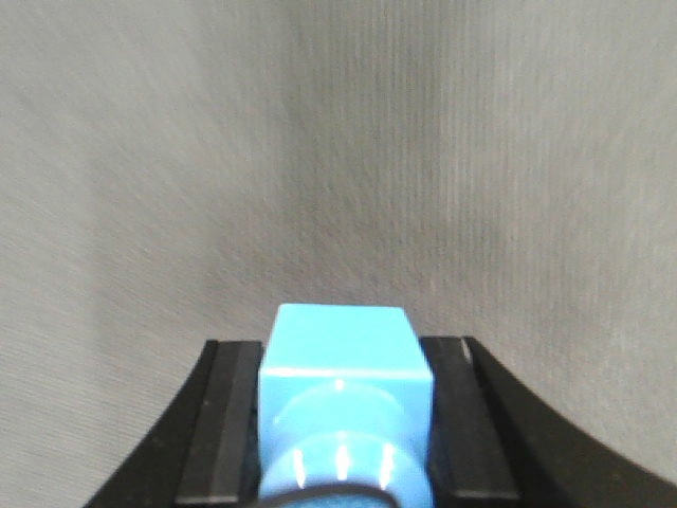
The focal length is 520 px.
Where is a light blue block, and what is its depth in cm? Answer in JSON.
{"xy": [339, 343], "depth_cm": 10.0}
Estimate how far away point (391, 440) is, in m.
0.080
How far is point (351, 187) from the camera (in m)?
0.171
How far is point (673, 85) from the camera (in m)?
0.167
